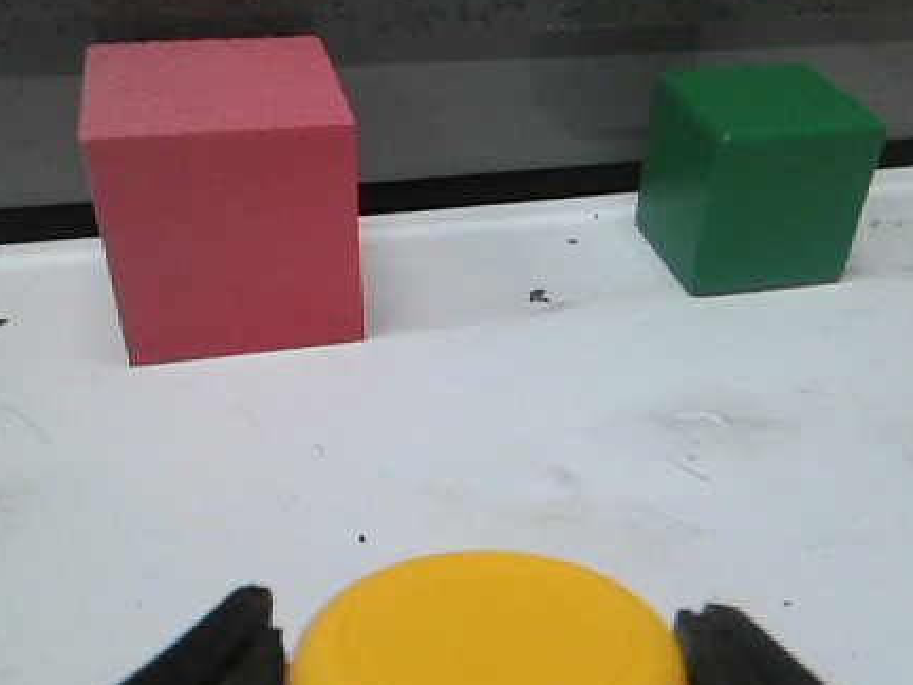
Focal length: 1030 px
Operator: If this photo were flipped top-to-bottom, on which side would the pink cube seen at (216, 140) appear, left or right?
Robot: left
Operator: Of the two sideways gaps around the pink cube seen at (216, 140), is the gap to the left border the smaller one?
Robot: yes
